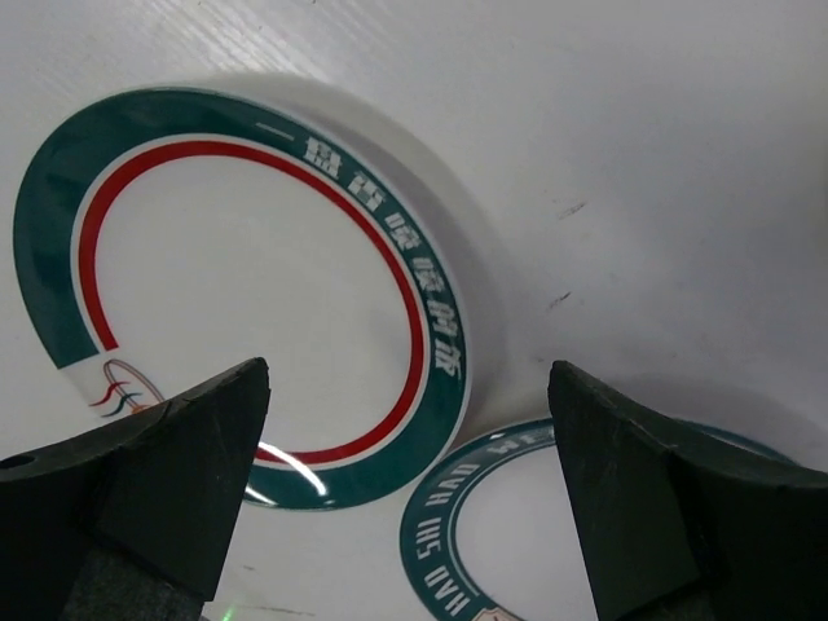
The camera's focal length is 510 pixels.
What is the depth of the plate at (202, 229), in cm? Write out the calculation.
Physical span ~ 18.9 cm
Opposite edges: (26, 172), (463, 408)
Span in pixels = sqrt((463 - 26)**2 + (408 - 172)**2) = 497 px
Depth = focal length * physical span / span in pixels = 510 * 18.9 / 497 = 19.4 cm
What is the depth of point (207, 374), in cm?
24.3
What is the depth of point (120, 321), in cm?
23.6
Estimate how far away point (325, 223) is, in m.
0.189
